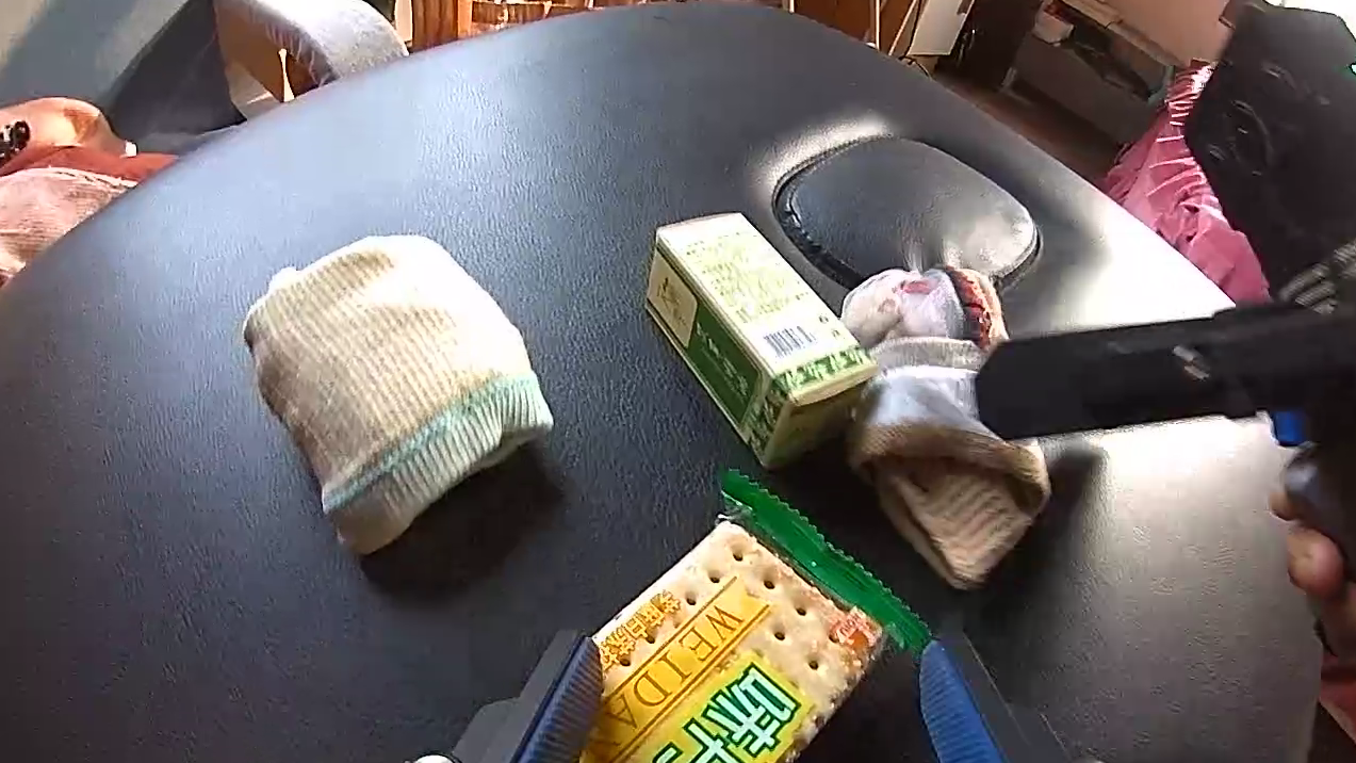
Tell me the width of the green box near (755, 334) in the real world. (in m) 0.042 metres.
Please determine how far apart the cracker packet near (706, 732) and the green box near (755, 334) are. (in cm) 10.1 centimetres.
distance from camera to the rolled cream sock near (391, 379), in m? 0.130 metres.
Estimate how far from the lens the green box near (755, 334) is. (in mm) 170 millimetres.
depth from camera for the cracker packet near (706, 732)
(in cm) 12.0 centimetres.
